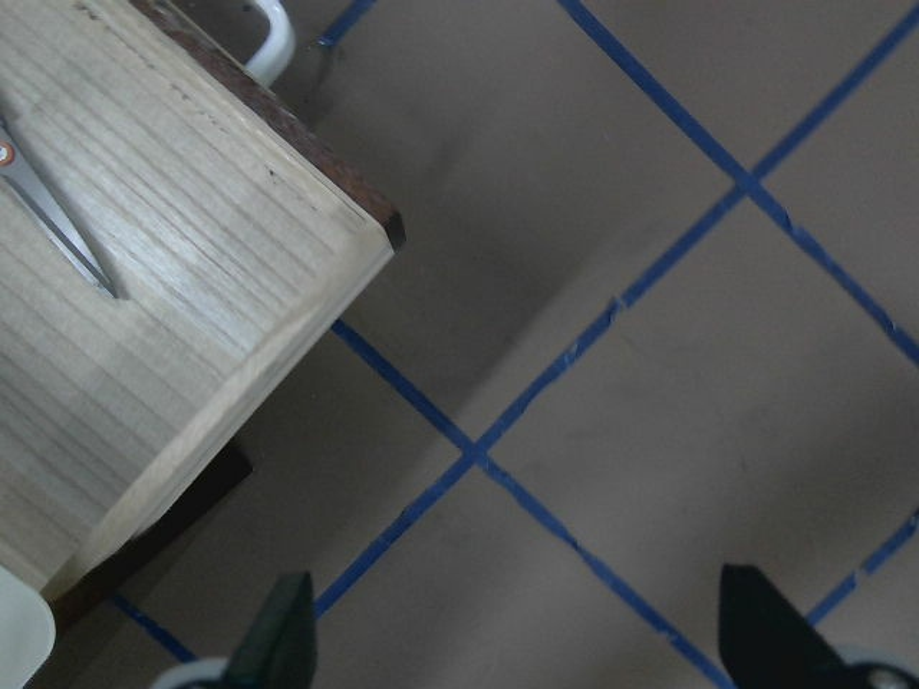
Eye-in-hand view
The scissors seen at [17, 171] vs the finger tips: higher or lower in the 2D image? higher
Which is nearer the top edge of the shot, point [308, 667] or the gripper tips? the gripper tips
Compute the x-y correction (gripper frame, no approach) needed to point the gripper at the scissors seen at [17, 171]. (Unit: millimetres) 214 mm to the left, then 120 mm up
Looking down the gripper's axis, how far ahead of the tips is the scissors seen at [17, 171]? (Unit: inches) 6.1 in
